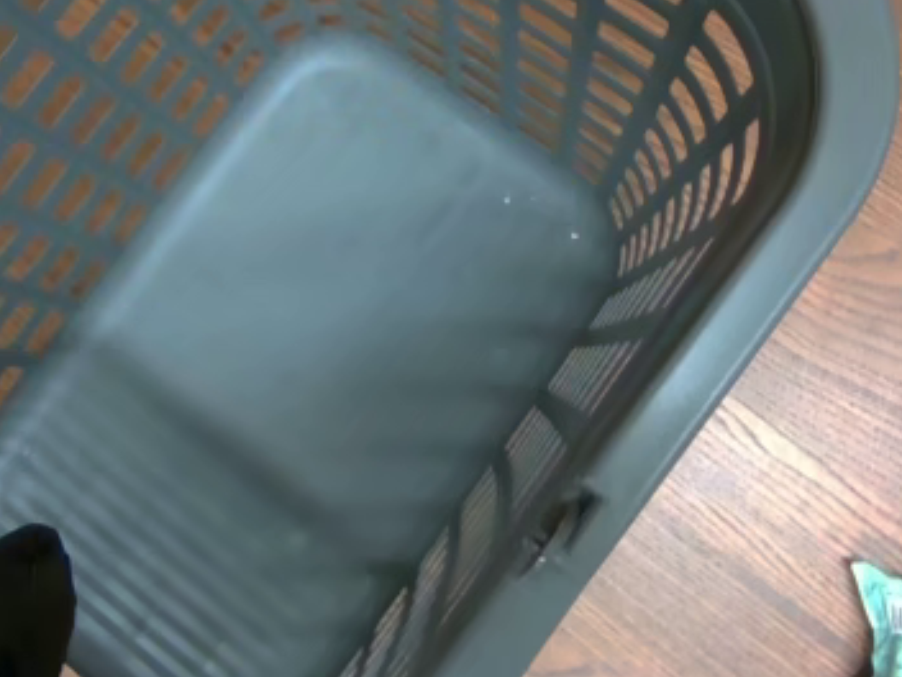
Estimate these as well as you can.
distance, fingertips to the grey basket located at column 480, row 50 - 33.4 centimeters
